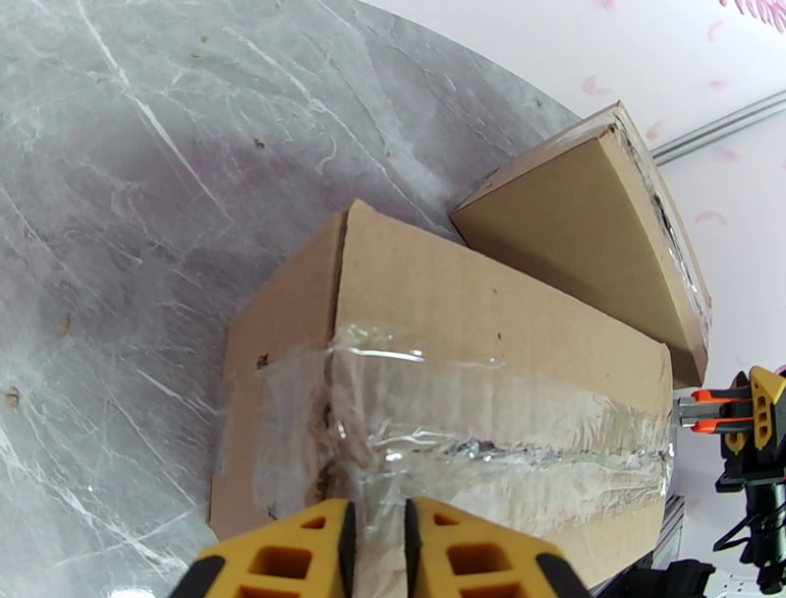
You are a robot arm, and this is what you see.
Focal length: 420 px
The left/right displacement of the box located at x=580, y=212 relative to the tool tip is 14.1 cm to the right.
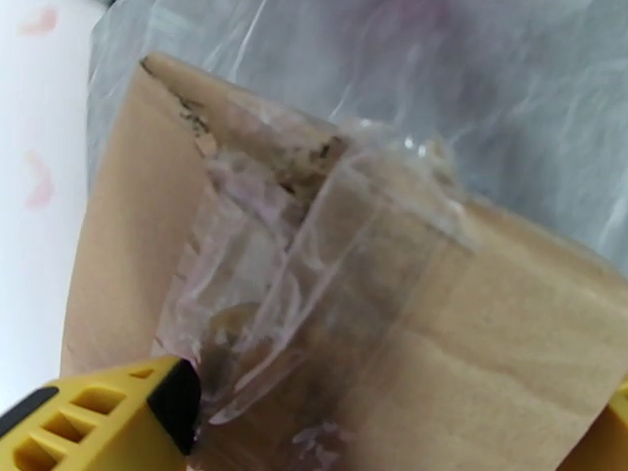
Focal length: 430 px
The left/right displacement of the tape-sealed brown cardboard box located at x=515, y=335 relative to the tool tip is 1.9 cm to the right.
